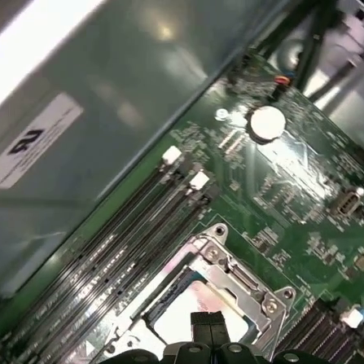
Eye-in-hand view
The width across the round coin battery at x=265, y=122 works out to 0.02 metres.
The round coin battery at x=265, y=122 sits 0.19 metres from the camera.
